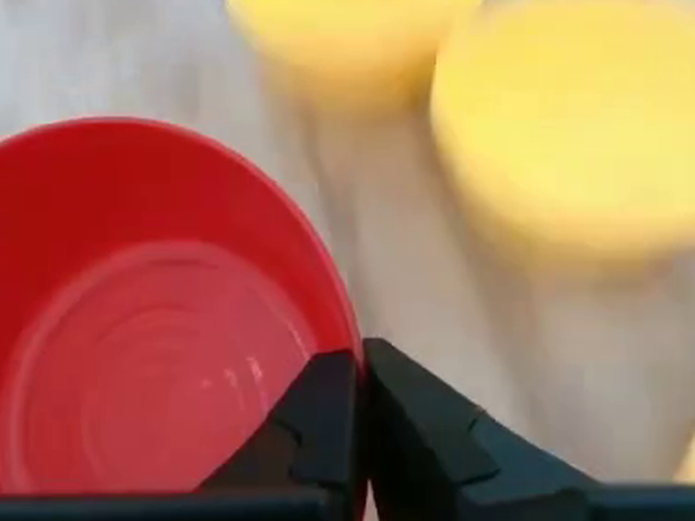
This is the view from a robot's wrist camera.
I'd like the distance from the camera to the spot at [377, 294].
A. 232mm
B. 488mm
A
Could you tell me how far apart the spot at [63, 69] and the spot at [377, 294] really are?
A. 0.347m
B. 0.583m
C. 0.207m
C
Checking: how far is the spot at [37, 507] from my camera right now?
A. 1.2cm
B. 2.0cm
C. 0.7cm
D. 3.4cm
D
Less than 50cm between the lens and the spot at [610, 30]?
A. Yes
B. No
A
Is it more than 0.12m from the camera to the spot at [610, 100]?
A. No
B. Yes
B
